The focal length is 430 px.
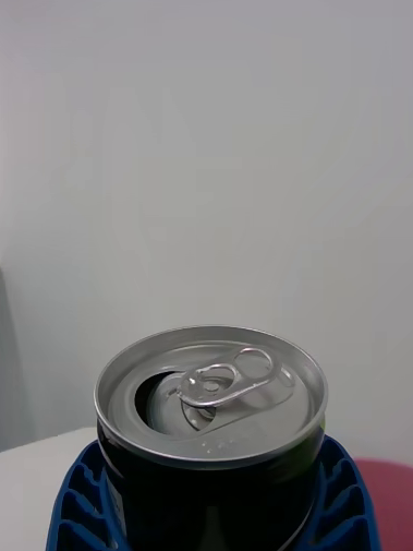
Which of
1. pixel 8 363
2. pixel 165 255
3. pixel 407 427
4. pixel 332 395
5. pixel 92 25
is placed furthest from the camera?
pixel 8 363

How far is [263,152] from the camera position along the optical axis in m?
0.592

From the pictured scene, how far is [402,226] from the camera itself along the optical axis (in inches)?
18.07

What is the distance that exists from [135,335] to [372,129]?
543 millimetres

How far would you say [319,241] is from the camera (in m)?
0.530

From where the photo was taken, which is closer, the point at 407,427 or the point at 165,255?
the point at 407,427

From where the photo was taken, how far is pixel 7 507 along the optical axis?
24.53 inches

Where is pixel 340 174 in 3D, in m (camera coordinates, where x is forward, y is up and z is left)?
(0.510, 0.119, -0.158)

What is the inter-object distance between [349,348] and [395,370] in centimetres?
5.8

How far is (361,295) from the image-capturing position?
493mm

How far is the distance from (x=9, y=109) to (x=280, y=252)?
1.039 m

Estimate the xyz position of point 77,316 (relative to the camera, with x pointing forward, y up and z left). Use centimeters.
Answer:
(98.7, -9.6, 29.6)

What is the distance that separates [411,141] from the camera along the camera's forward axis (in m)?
0.451

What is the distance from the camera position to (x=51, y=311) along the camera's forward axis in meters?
1.088

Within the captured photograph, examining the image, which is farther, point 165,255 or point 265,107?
point 165,255

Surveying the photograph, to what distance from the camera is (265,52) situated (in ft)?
1.925

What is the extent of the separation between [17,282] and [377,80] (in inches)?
42.86

